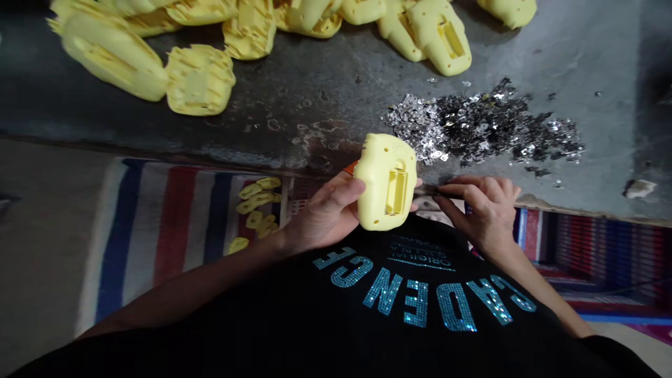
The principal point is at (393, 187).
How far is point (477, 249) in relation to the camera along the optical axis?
205 mm

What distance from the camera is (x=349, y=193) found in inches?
5.09

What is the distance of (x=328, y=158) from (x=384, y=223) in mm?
142

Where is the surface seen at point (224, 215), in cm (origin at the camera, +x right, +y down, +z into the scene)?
(-81.4, 17.8, 81.6)

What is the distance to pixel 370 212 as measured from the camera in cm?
14.1

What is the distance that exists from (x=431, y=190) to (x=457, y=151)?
82mm

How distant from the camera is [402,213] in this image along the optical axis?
0.165 metres

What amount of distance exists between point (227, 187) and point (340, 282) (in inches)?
40.66

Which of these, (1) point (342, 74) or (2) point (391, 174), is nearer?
(2) point (391, 174)

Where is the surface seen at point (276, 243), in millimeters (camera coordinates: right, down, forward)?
(-115, 73, 165)

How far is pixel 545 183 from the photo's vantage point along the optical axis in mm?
250

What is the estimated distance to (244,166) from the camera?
0.218 metres

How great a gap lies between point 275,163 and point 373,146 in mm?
158

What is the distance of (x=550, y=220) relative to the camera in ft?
3.215

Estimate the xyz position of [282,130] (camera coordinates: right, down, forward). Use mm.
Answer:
(-147, -100, 223)

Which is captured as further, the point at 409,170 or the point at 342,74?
the point at 342,74

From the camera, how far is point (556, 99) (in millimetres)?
261

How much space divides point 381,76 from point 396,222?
0.878ft

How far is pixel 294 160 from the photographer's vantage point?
221 mm

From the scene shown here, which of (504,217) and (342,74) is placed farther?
(342,74)

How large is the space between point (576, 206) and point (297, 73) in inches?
18.64
